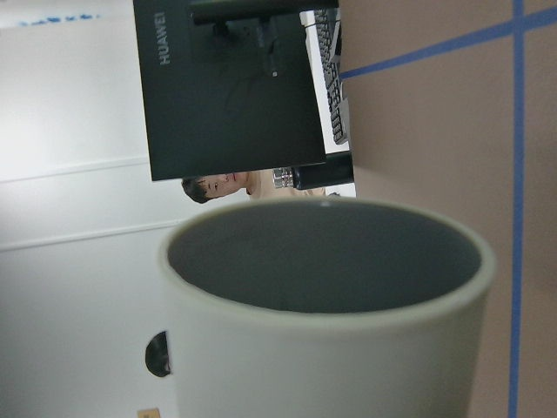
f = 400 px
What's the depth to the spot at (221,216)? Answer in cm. 13.9 cm.
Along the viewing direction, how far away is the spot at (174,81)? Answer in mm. 724 mm.
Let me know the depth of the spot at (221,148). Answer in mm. 718 mm.
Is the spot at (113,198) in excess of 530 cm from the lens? No.
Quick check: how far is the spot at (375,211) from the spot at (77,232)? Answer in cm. 271.0 cm.
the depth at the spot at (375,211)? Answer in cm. 14.5 cm.
